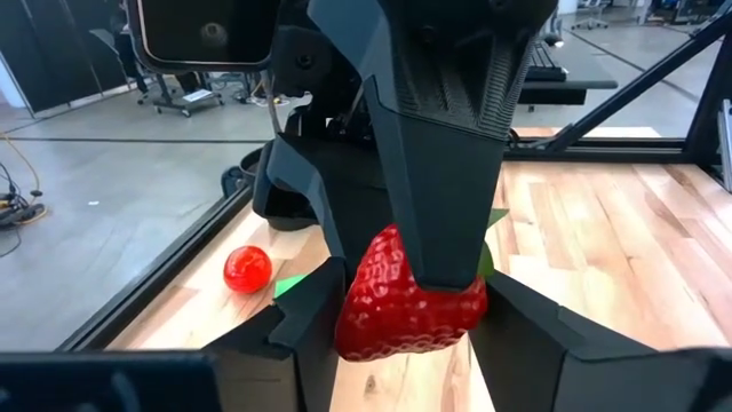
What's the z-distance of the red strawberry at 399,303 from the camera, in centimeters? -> Approximately 7.8 centimeters
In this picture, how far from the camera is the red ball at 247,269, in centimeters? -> Approximately 41.5 centimeters
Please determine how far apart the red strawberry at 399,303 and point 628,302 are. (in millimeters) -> Approximately 398 millimeters
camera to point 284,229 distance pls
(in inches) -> Approximately 21.1 inches
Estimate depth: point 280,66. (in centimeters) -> Approximately 13.5 centimeters
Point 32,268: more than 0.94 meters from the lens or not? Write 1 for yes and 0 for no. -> 1
